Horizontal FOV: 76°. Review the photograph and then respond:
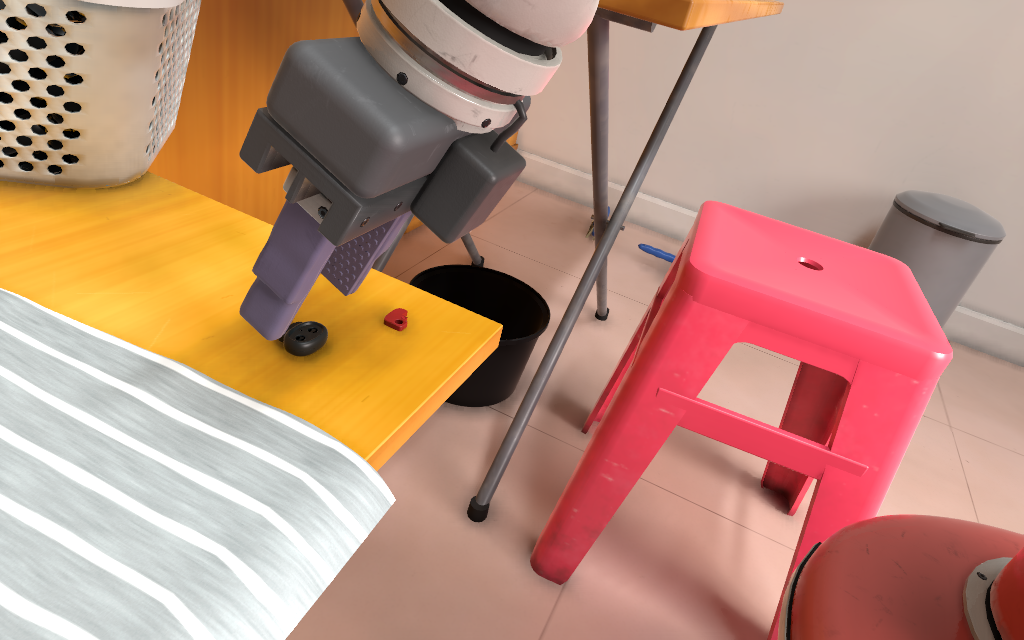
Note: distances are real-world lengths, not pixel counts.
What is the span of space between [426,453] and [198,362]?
745 mm

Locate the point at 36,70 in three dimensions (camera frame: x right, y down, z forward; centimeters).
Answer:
(-26.5, -13.9, 36.5)

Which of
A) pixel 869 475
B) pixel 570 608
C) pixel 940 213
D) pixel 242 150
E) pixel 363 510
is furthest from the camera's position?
pixel 940 213

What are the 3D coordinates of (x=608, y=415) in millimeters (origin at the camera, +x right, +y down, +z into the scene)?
(114, 113, 776)

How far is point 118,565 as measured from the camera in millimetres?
203

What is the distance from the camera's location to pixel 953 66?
1.608m

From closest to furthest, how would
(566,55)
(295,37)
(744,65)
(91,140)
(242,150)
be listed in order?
1. (242,150)
2. (91,140)
3. (295,37)
4. (744,65)
5. (566,55)

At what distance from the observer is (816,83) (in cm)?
173.9

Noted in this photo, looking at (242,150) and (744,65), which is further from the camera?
(744,65)

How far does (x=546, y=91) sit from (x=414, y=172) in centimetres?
193.9

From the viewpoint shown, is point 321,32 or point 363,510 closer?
point 363,510

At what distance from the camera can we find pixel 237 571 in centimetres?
20.9

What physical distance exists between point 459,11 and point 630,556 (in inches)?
34.16

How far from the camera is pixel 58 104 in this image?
36.4 cm

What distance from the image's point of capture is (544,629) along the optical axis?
803 millimetres

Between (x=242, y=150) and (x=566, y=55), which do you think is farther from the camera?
(x=566, y=55)

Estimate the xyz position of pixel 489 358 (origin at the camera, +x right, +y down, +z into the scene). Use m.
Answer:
(-0.036, 0.062, 1.059)

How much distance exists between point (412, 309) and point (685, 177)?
1756 mm

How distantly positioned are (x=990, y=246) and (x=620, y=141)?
99.3 cm

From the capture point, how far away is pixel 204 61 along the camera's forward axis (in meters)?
0.908

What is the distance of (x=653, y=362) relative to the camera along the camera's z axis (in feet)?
2.367

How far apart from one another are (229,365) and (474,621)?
1.996 feet

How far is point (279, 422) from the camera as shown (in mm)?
268
